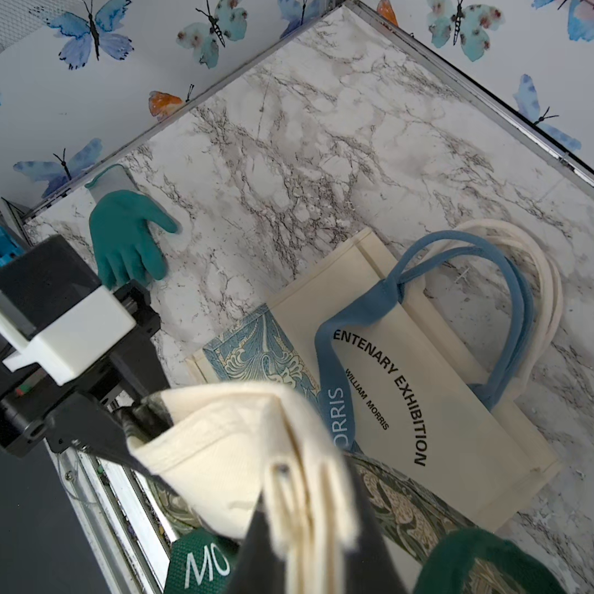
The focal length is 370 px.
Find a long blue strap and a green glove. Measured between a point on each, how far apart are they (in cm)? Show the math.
Long blue strap: at (375, 303), depth ~ 49.3 cm
Green glove: at (128, 254), depth ~ 55.6 cm
Offset in the image plane ~ 36.3 cm
Depth offset = 55.6 - 49.3 = 6.3 cm
Distance = sqrt(offset in the image plane**2 + depth offset**2) = sqrt(36.3**2 + 6.3**2) = 36.8 cm
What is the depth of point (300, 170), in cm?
60.8
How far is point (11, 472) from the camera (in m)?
0.475
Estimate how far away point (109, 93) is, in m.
0.629
